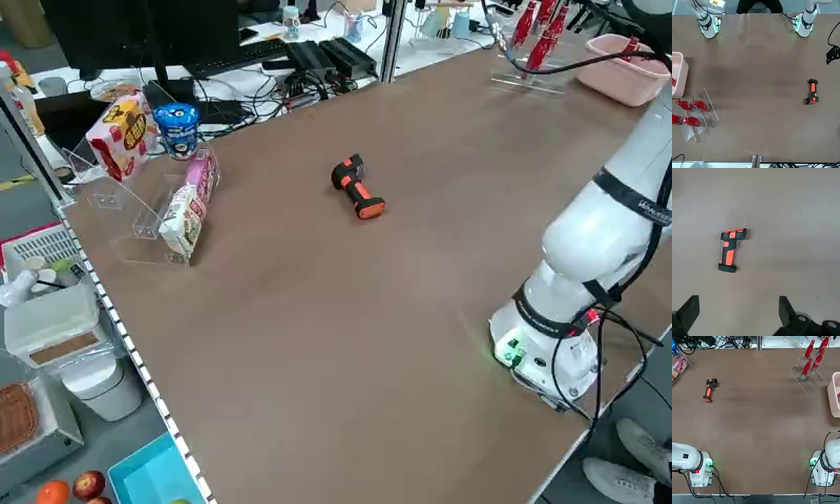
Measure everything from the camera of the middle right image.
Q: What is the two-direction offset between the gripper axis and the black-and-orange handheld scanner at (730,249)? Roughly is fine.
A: left 7 centimetres; up 2 centimetres
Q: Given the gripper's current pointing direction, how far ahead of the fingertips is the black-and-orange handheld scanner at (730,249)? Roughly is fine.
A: 41 centimetres
